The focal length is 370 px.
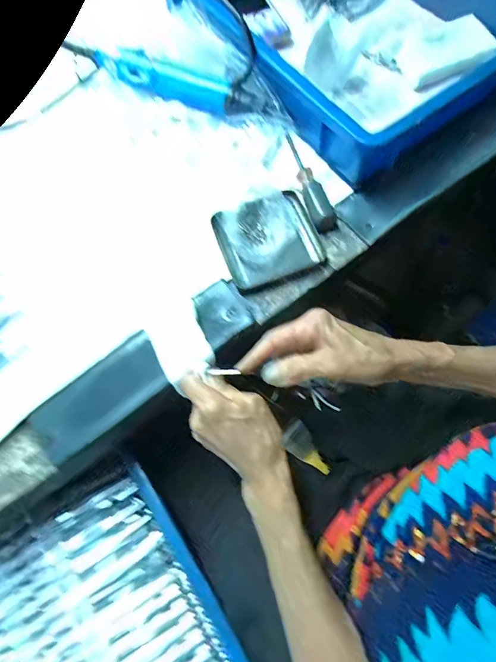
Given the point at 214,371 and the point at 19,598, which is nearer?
the point at 214,371

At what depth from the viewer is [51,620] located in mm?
364

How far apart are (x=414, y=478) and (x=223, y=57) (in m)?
0.497

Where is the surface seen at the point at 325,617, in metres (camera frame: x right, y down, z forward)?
(0.054, 0.201, 0.262)

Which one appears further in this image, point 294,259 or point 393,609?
point 294,259

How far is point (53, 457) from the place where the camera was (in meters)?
0.317

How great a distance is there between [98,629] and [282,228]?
0.438 metres

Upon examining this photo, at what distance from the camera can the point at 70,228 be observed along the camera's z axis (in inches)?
16.72

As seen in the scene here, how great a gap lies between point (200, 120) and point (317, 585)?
47.7cm

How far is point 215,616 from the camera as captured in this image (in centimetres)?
37.2

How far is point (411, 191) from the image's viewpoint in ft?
1.277

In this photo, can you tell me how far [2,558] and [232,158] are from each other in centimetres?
49.9

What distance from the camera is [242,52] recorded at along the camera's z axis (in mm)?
411

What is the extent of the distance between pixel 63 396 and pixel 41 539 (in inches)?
7.30

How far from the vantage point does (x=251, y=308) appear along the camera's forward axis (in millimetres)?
363

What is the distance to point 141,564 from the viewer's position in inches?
15.88

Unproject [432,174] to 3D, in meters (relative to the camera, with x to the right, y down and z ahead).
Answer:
(0.191, -0.162, 0.385)

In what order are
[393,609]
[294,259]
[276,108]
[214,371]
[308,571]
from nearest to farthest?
[393,609]
[308,571]
[214,371]
[294,259]
[276,108]

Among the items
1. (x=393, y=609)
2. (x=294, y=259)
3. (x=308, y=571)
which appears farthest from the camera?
(x=294, y=259)

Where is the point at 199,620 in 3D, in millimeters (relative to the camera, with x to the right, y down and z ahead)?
(-51, 302, 390)

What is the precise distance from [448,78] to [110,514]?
630 millimetres

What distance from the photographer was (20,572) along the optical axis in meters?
0.387

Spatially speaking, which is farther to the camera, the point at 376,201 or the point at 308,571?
the point at 376,201
